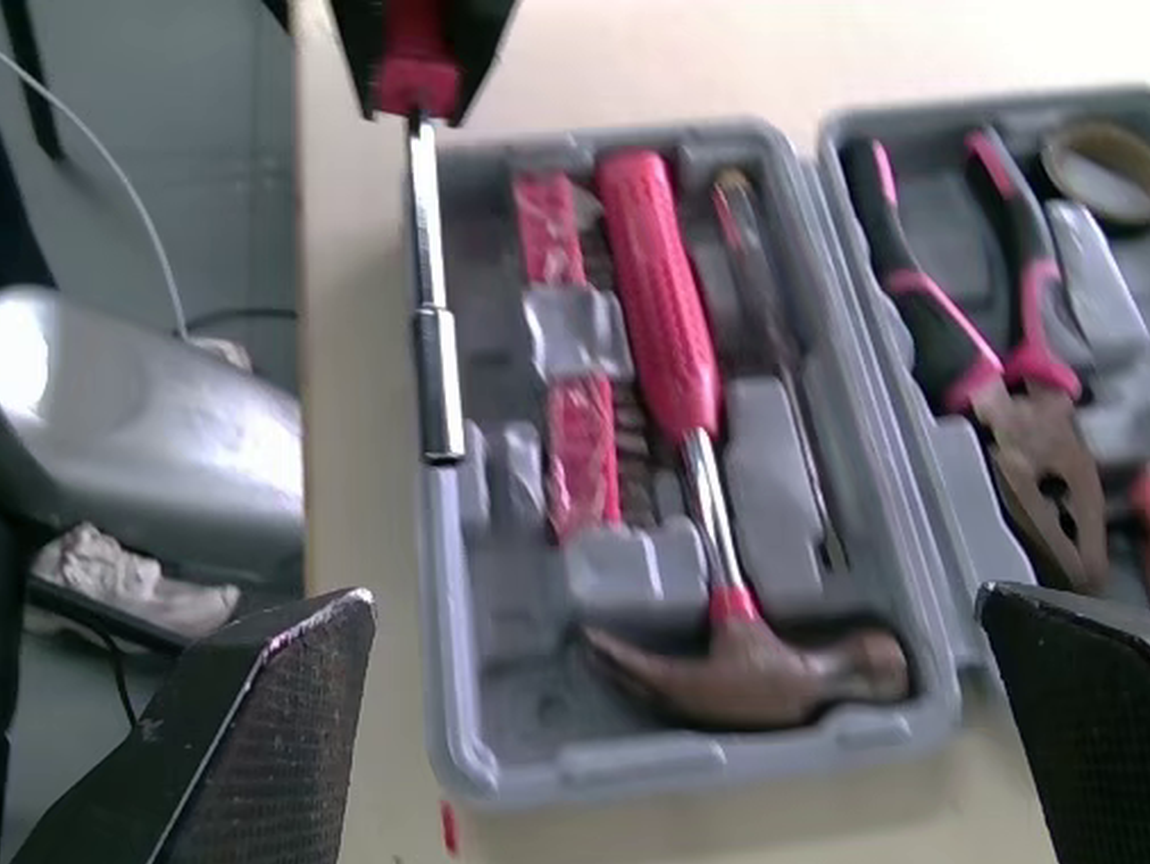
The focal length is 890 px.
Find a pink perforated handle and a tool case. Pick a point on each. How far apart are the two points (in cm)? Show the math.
Pink perforated handle: at (673, 351), depth ≈ 24.1 cm
Tool case: at (532, 728), depth ≈ 20.5 cm
Offset across the image ≈ 10.1 cm
Depth offset = 24.1 - 20.5 = 3.6 cm
Straight-line distance = √(offset across the image² + depth offset²) = √(10.1² + 3.6²) = 10.7 cm
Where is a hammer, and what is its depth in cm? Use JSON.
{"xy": [760, 683], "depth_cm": 20.3}
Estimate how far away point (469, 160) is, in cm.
27.2
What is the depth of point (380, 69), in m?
0.191
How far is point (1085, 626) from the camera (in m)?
0.079
